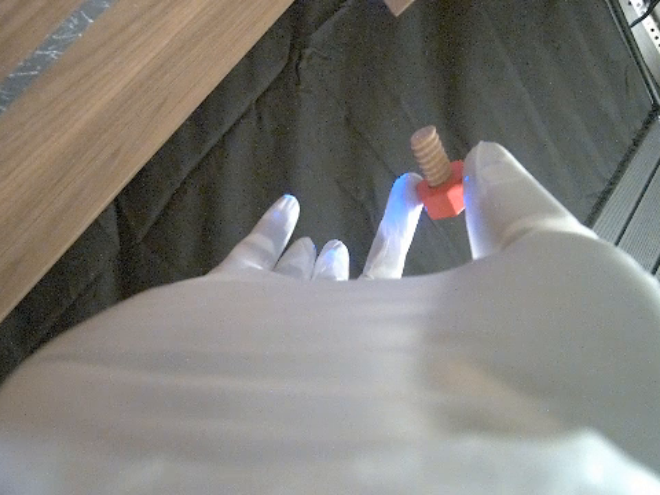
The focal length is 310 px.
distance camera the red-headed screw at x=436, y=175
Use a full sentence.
The red-headed screw at x=436, y=175 is at a depth of 13.1 centimetres.
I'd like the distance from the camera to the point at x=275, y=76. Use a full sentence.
The point at x=275, y=76 is at a depth of 53.4 centimetres.
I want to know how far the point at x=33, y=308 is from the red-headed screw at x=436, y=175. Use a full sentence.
Between the point at x=33, y=308 and the red-headed screw at x=436, y=175, the distance is 56.4 centimetres.
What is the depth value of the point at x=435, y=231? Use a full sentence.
In camera coordinates, the point at x=435, y=231 has a depth of 64.4 centimetres.
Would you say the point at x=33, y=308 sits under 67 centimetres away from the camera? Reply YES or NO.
YES
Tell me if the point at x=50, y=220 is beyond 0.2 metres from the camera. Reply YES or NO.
YES
